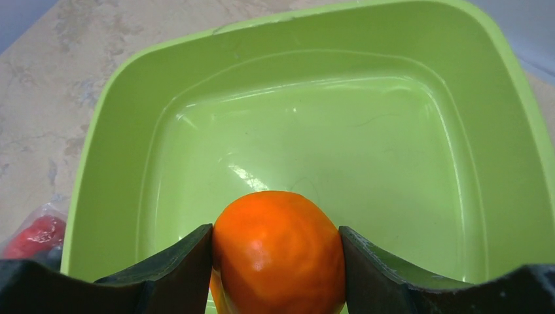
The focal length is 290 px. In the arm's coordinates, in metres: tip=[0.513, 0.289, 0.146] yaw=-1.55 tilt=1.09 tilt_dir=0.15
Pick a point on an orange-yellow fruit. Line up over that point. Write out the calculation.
Orange-yellow fruit: at (278, 271)
Going straight down, the gripper lands at: (278, 230)
Gap right in the picture ≈ 0.010 m
Gap up in the picture ≈ -0.018 m
Picture right, in the arm's axes = (cos(yaw), sin(yaw)) = (cos(-1.55), sin(-1.55)) = (0.021, -1.000)
Picture up, in the arm's axes = (-sin(yaw), cos(yaw)) = (1.000, 0.021)
Move = gap right × picture right + gap up × picture up = 0.010 × (0.021, -1.000) + (-0.018) × (1.000, 0.021) = (-0.018, -0.010) m
New position = tip + move = (0.513, 0.289) + (-0.018, -0.010) = (0.495, 0.279) m
Length of the move = √((-0.018)² + (-0.010)²) = 0.021 m
Lined up before moving (within 0.02 m)? 0.021 ≥ 0.02, so no
